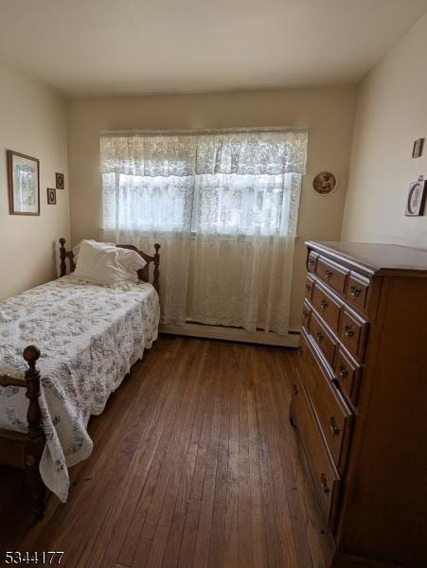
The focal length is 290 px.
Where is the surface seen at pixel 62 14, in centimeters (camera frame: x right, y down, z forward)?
(-93, -165, 180)

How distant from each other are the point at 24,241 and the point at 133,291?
1120mm

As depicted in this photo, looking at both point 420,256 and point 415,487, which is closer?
point 415,487

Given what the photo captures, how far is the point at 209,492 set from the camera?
1.46 metres

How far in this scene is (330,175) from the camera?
2.79 meters

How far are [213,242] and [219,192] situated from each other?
505mm

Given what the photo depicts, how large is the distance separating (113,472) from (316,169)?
9.42 feet

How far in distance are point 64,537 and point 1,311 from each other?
4.76ft

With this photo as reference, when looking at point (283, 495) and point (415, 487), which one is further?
point (283, 495)

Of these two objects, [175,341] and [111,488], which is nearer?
[111,488]

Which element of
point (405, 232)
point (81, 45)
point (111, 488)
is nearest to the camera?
point (111, 488)

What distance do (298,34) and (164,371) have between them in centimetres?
268

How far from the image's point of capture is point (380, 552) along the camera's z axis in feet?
3.57

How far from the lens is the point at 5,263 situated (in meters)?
2.58

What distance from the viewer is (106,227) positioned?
325cm

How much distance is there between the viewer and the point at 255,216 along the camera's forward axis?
2936 mm

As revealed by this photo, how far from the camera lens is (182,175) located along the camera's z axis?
2973mm

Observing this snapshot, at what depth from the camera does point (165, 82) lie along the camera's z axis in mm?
2686

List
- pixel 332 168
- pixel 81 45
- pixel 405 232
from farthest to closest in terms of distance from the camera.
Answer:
pixel 332 168, pixel 81 45, pixel 405 232

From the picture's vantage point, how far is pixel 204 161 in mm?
2918

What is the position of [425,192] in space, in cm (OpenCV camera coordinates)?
(112, -48, 156)

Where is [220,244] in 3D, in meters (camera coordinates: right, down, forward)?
(0.07, -0.41, 3.06)

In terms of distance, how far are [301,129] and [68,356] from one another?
268 cm
